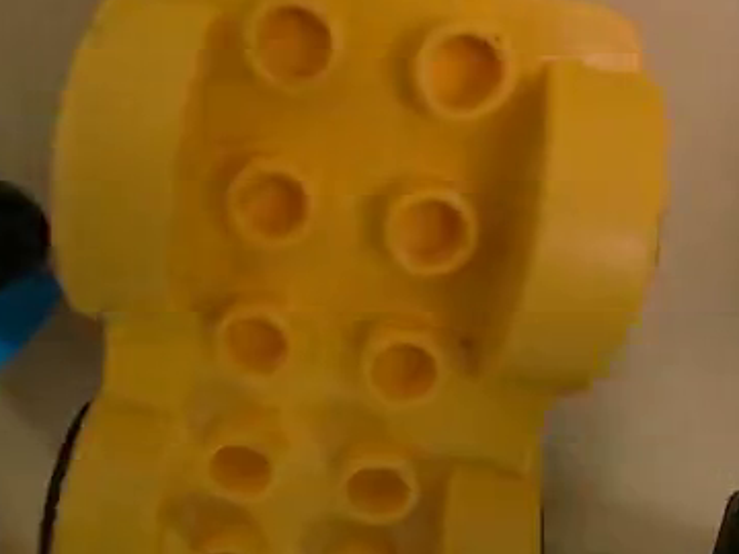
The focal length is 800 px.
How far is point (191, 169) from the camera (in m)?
0.08
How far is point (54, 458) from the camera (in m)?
0.13
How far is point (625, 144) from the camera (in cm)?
7.4
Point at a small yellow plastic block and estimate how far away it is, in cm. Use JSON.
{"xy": [360, 195], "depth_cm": 8.1}
